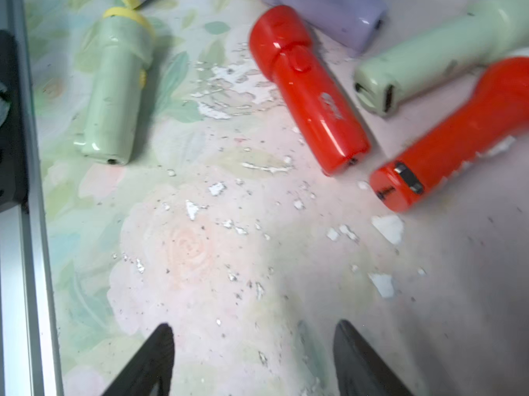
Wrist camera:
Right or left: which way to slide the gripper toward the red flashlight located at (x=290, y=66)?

right

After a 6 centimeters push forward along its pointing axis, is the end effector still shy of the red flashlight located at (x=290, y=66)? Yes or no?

yes

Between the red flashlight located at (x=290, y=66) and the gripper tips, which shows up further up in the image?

the red flashlight located at (x=290, y=66)

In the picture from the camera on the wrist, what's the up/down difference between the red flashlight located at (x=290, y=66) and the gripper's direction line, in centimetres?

up 7.4 centimeters

